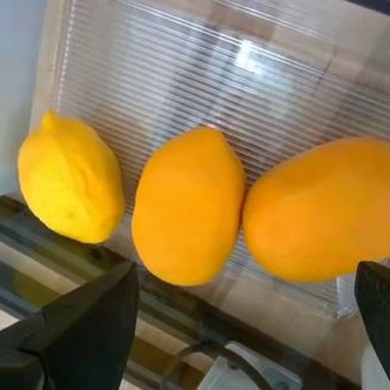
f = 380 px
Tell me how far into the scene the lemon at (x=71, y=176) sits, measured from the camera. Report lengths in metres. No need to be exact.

around 0.18 metres

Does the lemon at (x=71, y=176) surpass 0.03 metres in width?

yes

